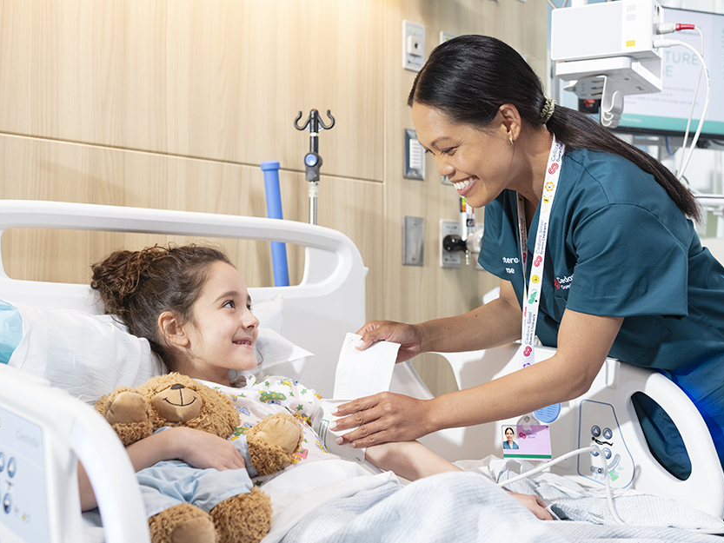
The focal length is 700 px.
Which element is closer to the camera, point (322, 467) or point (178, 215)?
point (322, 467)

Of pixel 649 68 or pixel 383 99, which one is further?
pixel 383 99

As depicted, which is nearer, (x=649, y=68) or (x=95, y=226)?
(x=95, y=226)

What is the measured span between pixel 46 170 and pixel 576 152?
1178 mm

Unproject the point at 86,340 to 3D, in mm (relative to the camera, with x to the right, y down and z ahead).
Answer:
(-456, 114, 1185)

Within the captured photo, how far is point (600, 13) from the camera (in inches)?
71.4

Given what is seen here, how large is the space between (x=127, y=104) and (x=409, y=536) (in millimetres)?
1371

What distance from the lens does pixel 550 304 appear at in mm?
1386

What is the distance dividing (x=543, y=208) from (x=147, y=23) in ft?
3.71

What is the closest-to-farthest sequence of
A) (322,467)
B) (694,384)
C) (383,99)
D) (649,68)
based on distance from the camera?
(322,467), (694,384), (649,68), (383,99)

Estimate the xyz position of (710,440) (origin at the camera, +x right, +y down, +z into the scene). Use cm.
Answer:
(57, 28, 113)

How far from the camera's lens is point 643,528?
94cm

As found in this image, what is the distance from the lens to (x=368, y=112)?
2.20 m

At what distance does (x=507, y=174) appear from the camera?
1312 millimetres

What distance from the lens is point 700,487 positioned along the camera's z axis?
3.73 ft

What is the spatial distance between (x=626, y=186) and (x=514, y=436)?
512 mm

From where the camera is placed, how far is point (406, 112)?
89.8 inches

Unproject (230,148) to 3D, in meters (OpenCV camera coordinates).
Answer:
(-0.35, -0.33, 1.91)

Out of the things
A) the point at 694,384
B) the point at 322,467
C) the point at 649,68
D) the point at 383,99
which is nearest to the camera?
the point at 322,467

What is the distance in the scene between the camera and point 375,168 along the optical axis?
86.9 inches

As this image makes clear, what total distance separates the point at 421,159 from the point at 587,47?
2.13 feet

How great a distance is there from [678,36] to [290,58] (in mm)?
1430

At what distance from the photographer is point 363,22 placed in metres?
2.20
